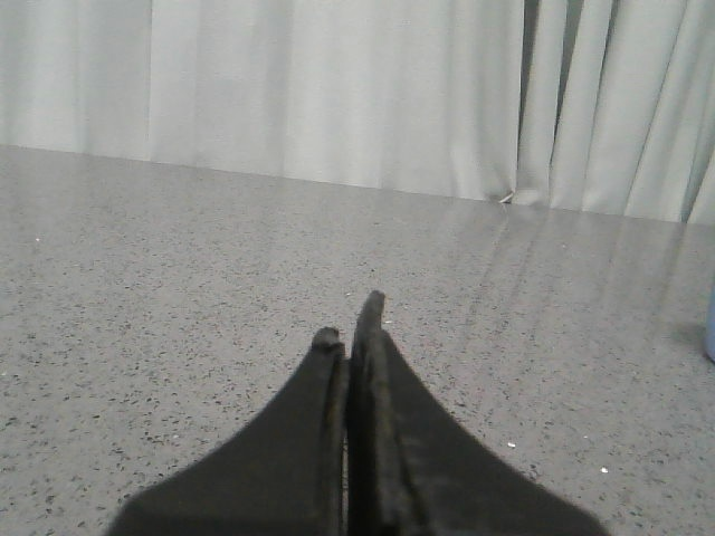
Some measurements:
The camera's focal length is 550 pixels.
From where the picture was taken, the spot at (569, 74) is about 767 mm away.
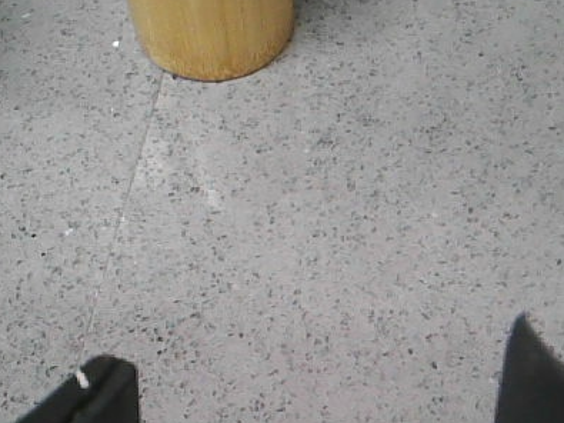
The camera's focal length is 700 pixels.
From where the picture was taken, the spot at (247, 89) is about 341 mm away.
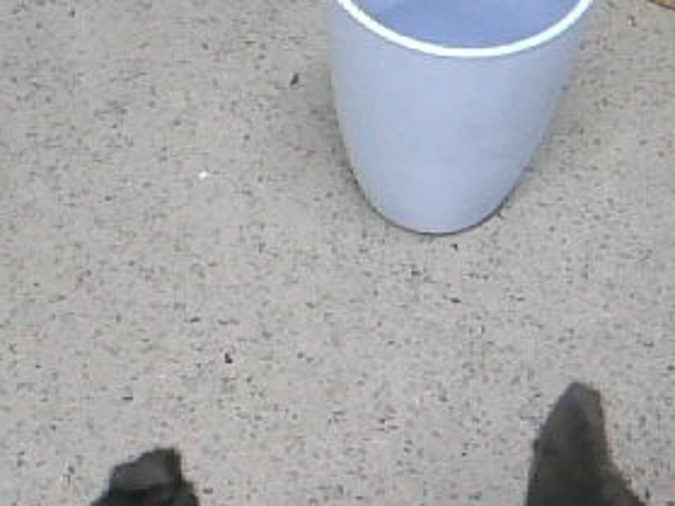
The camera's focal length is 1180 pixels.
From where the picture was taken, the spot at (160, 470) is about 111 mm away.
